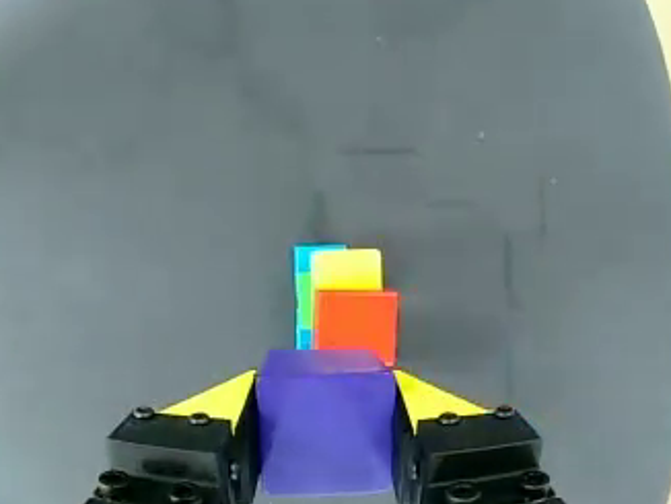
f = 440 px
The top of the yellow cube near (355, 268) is 8.7 cm above the table.
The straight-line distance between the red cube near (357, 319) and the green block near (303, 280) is 6.0 cm.
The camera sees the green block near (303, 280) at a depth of 24.0 cm.
